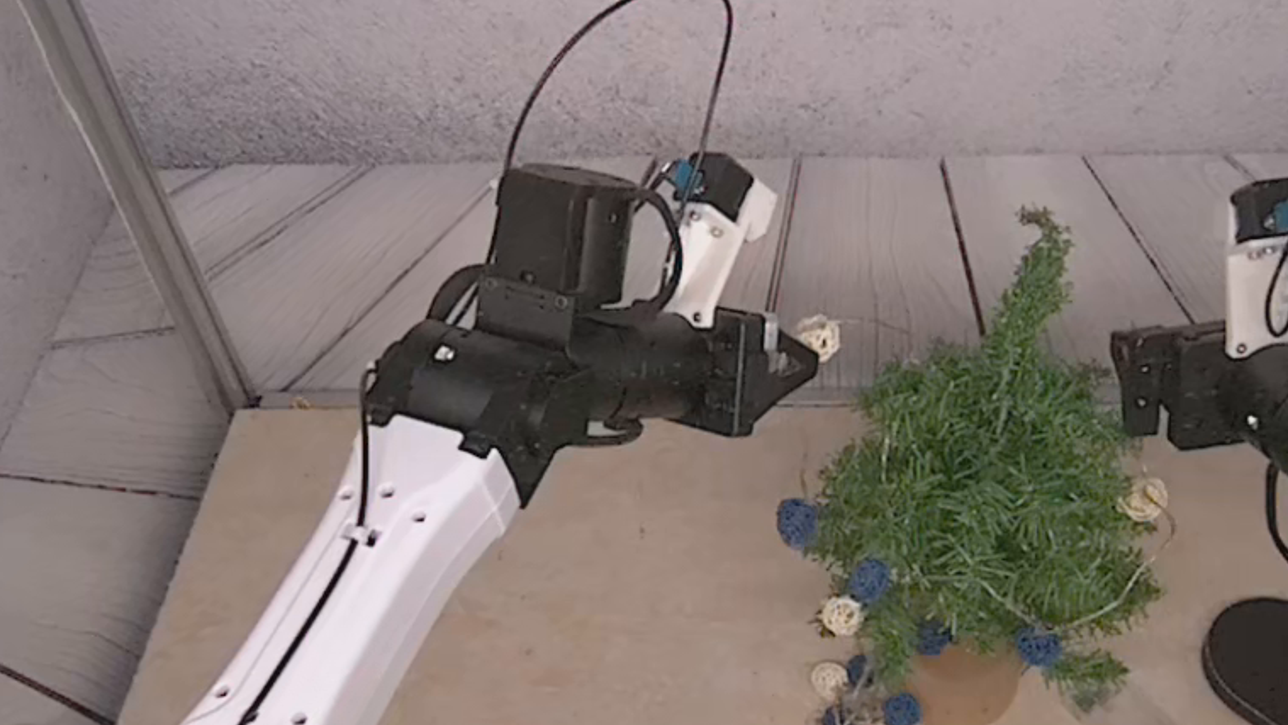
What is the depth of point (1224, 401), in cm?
70.1
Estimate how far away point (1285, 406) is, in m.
0.654
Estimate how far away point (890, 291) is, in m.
1.194
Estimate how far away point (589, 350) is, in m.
0.638
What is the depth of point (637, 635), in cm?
106.5
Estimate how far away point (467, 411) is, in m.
0.549
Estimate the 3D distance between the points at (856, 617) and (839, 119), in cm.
42.8
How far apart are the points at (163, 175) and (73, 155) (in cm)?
7.6
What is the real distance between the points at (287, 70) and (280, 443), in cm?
36.3
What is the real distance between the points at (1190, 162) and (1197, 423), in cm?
45.6
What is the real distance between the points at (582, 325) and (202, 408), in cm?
73.5
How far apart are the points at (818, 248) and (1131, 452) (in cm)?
43.9
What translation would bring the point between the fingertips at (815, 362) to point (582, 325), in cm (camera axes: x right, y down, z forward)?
-12.1, -0.6, -12.3
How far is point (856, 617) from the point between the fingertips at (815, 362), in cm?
20.8
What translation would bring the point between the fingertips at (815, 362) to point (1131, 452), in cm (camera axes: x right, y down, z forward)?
19.9, 5.3, 3.4
